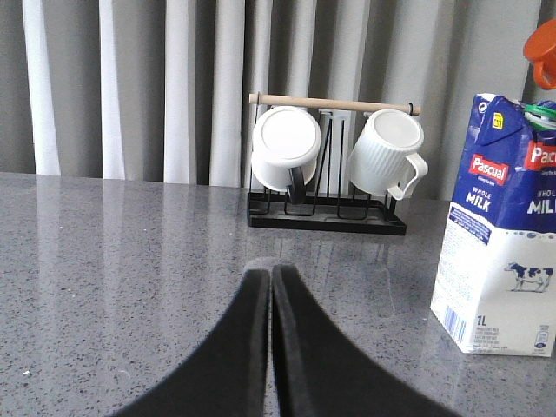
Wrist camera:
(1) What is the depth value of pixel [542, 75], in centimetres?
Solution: 59.6 cm
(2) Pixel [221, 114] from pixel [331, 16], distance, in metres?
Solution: 0.249 m
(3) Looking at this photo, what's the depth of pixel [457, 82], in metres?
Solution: 0.782 m
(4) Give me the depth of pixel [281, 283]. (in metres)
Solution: 0.101 m
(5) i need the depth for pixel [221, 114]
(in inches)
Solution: 29.1 in
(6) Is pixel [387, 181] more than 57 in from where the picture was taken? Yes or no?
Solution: no
